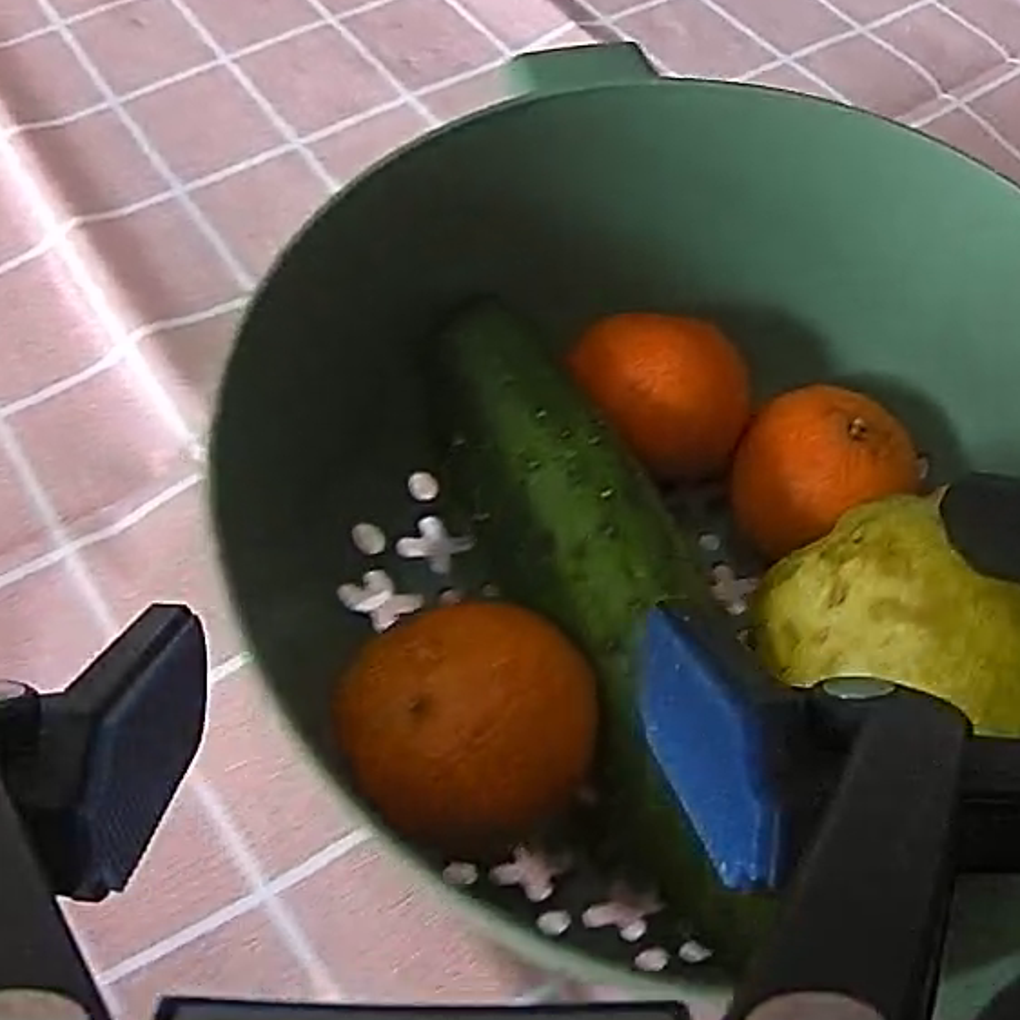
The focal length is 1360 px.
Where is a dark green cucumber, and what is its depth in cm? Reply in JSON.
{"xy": [579, 536], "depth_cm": 25.4}
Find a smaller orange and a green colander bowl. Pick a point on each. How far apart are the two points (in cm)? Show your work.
Smaller orange: at (670, 387), depth ≈ 28.9 cm
Green colander bowl: at (852, 249), depth ≈ 30.5 cm
Gap in the image plane ≈ 5.6 cm
Depth gap = 30.5 - 28.9 = 1.6 cm
Distance = sqrt(gap in the image plane^2 + depth gap^2) = sqrt(5.6^2 + 1.6^2) = 5.8 cm
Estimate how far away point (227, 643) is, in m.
0.287
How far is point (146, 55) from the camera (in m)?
0.422
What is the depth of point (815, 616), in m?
0.241
